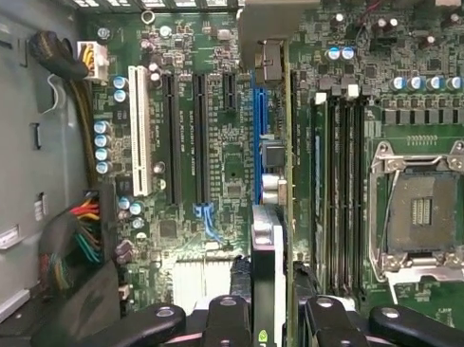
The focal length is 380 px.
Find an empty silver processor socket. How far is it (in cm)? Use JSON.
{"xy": [421, 210], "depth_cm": 26.9}
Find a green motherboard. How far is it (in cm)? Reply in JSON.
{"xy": [421, 31], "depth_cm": 25.8}
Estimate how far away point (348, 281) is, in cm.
27.0
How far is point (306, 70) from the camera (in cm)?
25.9
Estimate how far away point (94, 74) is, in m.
0.232
